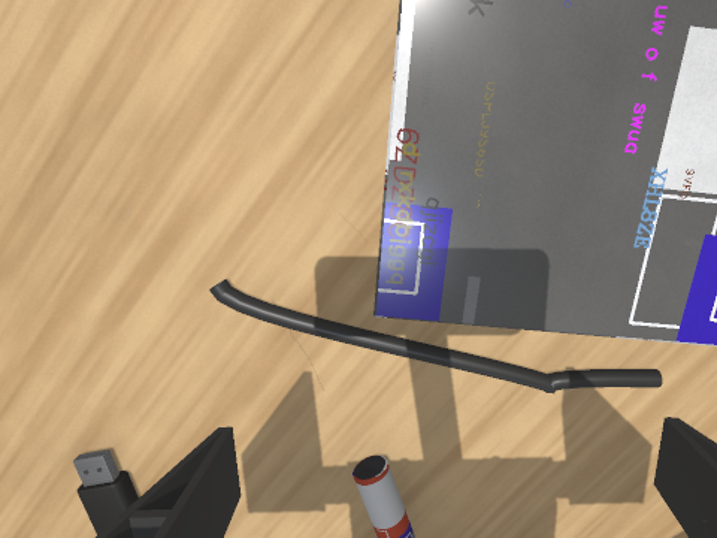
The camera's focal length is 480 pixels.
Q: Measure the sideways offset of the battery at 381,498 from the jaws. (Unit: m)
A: 0.020 m to the left
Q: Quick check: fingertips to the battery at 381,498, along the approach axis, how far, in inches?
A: 2.5 in
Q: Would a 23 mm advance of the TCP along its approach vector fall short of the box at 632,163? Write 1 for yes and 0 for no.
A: 1
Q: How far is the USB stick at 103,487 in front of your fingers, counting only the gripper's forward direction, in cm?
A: 6.8 cm
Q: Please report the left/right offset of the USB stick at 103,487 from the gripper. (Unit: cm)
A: 12.7 cm to the left
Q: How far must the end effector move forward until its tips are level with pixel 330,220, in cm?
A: 7.7 cm
